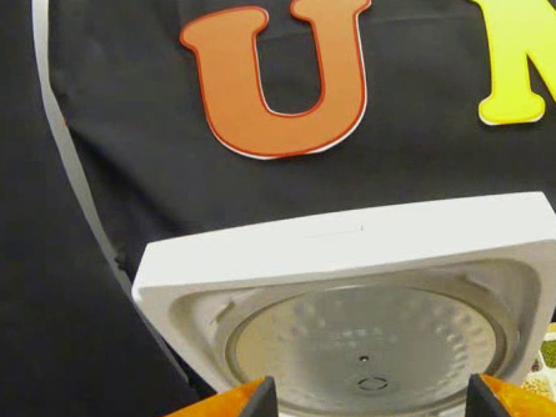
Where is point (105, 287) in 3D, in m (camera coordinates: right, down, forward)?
(-0.352, 0.170, 0.731)

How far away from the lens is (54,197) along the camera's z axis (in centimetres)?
65.0

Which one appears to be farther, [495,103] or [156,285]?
[495,103]

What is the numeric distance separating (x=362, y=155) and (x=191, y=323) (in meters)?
0.444

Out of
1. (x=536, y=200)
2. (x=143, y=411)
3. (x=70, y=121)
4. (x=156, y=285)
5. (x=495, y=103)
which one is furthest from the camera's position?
(x=143, y=411)

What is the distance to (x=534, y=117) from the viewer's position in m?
0.487

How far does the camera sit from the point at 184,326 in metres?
0.203

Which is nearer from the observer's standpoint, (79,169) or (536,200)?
(536,200)

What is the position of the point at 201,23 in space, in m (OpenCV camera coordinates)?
(-0.142, -0.336, 0.580)

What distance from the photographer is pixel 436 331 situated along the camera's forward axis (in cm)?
19.6

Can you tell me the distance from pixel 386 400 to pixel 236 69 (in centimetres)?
54.9

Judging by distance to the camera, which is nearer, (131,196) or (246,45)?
(246,45)

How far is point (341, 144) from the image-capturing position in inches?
23.07

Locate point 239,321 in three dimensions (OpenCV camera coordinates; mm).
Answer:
(-23, 67, 205)

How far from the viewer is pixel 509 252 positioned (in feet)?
0.456

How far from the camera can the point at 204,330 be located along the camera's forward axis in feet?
0.689

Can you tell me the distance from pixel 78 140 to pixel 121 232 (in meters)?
0.217

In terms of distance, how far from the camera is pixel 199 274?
176mm

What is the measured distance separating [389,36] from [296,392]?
528 millimetres

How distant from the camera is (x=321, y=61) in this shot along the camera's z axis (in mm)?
558

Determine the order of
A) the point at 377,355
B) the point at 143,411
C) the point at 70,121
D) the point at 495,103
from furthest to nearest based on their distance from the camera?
1. the point at 143,411
2. the point at 70,121
3. the point at 495,103
4. the point at 377,355

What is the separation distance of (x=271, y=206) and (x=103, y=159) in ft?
1.086

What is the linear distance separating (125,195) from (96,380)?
41.2 cm
